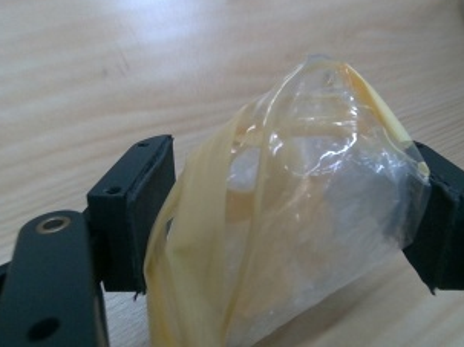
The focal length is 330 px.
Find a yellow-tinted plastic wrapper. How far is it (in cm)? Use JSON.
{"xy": [293, 208], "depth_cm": 7.7}
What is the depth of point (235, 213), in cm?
7.7
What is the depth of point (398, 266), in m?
0.124
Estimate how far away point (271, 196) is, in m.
0.078
